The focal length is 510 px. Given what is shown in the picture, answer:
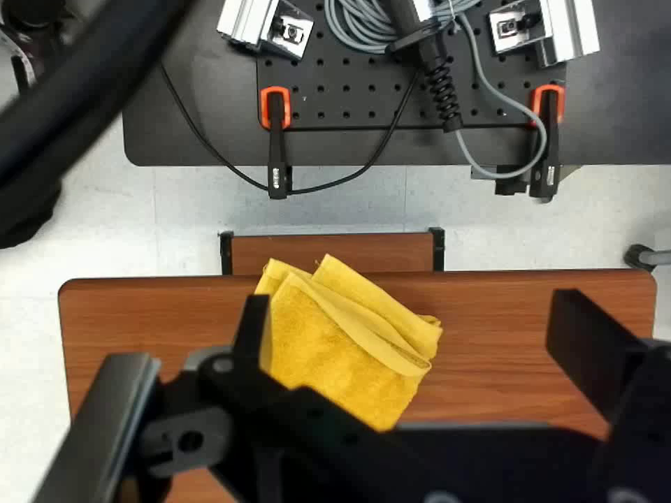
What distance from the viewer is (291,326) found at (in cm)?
50.0

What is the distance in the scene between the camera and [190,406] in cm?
11.0

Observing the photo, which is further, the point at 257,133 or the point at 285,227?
the point at 285,227

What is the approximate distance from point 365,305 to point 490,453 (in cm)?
40.2

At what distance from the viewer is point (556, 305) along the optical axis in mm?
160

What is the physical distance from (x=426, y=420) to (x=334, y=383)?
0.107 meters

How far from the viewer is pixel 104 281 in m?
0.506

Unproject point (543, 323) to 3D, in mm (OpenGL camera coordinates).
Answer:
(206, -72, -512)

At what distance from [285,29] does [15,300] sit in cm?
116.2

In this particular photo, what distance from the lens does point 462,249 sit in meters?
1.297

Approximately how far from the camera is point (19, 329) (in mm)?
1294

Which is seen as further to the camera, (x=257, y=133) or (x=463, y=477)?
(x=257, y=133)

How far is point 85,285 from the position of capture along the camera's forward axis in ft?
1.653

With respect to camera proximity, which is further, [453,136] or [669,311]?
[669,311]

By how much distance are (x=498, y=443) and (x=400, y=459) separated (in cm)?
2.6

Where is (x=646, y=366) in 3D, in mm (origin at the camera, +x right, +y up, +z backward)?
(70, -26, -116)

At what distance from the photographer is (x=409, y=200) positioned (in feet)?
4.185

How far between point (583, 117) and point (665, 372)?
1.475ft

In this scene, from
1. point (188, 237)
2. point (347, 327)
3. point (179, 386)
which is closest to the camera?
point (179, 386)

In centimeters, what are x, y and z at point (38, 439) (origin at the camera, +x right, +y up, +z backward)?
(-78.4, -49.7, -134.0)

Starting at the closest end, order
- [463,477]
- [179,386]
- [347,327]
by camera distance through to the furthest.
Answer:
[463,477], [179,386], [347,327]

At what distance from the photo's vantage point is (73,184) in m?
1.245

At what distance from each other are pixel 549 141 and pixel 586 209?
91.2 centimetres
